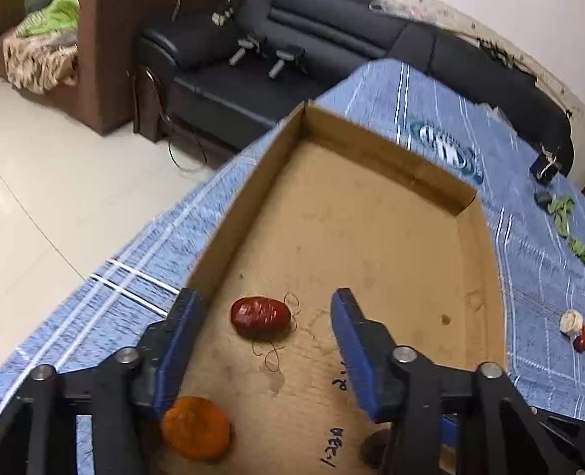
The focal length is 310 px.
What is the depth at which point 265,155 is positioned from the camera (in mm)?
205

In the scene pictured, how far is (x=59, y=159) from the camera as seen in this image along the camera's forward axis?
1129mm

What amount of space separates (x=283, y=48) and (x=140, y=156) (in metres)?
0.82

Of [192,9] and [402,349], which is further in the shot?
[192,9]

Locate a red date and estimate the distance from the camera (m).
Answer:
(260,316), 0.155 m

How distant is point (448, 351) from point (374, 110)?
32.6 cm

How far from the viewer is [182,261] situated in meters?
0.18

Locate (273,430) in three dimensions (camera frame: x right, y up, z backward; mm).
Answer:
(-8, -101, -137)

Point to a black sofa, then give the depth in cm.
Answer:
(317, 44), 118.2 cm

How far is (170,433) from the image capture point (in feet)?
0.34

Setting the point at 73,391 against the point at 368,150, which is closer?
the point at 73,391

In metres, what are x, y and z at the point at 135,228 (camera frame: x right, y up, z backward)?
(-0.591, 0.027, -1.053)

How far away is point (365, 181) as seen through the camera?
27.7cm

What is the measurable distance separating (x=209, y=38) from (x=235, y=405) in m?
1.38

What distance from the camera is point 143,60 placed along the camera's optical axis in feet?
3.46

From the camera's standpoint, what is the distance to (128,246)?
0.18m

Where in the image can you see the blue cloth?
(541,278)

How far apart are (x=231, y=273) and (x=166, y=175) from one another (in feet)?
4.00

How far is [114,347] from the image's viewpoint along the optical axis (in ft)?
0.45

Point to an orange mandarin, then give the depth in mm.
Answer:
(195, 427), 107 mm

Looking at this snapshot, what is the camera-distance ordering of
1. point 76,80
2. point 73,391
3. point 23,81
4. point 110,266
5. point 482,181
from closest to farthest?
point 73,391 < point 110,266 < point 482,181 < point 76,80 < point 23,81

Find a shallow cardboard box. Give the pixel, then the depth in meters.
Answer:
(372, 198), 0.266 meters
